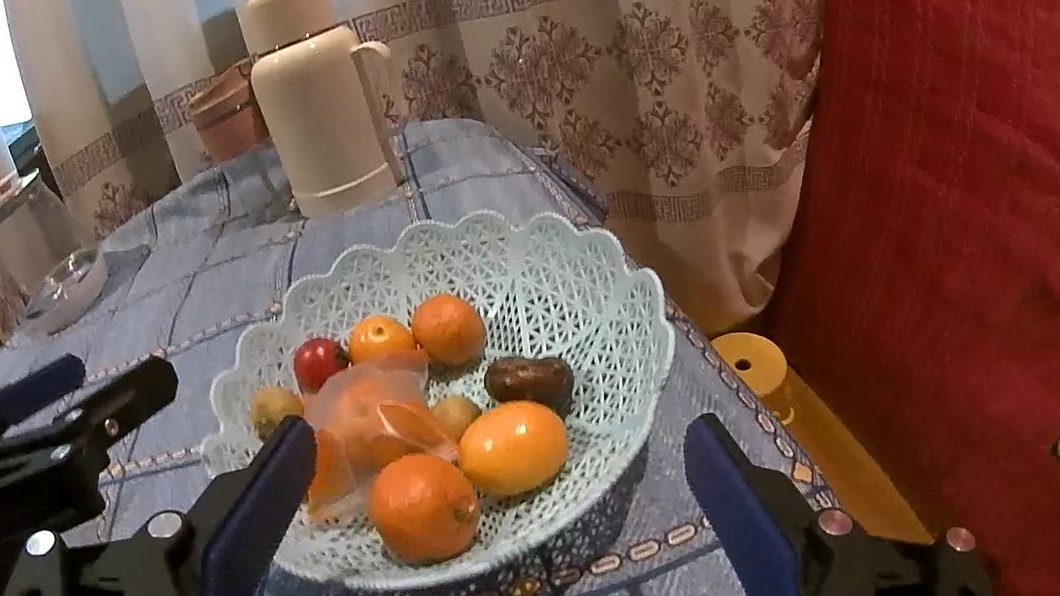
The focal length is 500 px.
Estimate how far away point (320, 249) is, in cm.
42.0
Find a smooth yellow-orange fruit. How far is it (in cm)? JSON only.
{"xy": [516, 448], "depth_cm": 18.2}
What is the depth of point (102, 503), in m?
0.092
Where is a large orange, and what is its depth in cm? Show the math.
Pixel: (449, 327)
Opposite edges: (424, 301), (475, 359)
Size in the image = √((475 - 424)² + (359 - 301)²) = 77 px
Actual size ≈ 4.0 cm
Distance = focal length · actual size / size in the image = 500 · 4.0 / 77 = 26.0 cm
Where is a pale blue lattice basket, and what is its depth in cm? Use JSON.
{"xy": [548, 286], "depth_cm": 27.2}
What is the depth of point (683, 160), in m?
0.769
